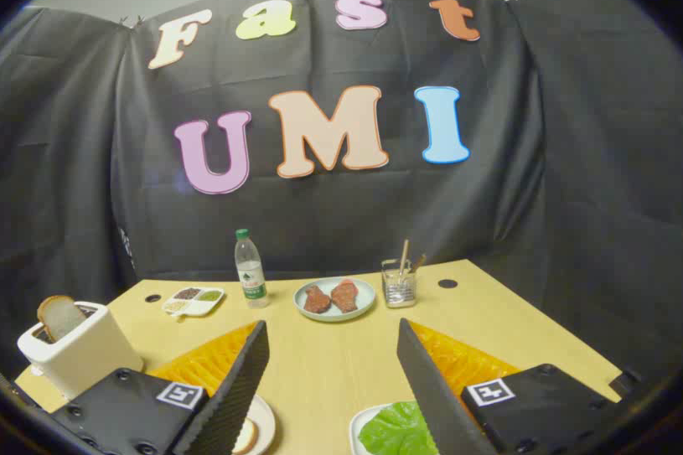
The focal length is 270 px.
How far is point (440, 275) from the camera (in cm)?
80.2
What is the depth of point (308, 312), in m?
0.604
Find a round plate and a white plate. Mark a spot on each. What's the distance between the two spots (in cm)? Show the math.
Round plate: at (364, 299), depth ≈ 67.4 cm
White plate: at (260, 412), depth ≈ 29.6 cm
Offset across the image ≈ 20.3 cm
Depth offset = 67.4 - 29.6 = 37.8 cm
Total distance = √(offset across the image² + depth offset²) = √(20.3² + 37.8²) = 42.9 cm
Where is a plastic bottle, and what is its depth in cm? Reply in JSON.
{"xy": [249, 261], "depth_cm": 65.2}
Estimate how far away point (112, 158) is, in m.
0.773
